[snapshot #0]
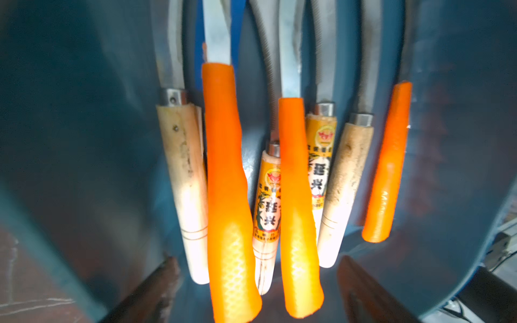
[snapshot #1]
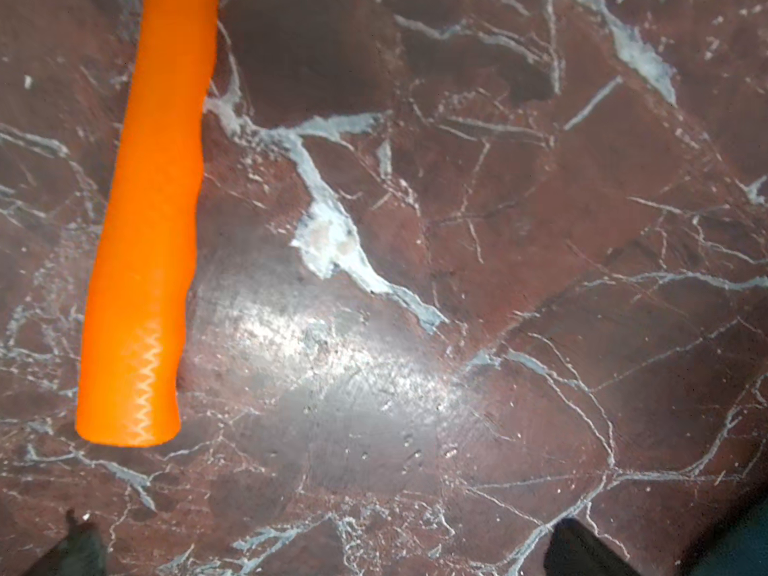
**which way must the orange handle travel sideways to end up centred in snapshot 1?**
right

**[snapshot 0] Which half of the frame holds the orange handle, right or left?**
right

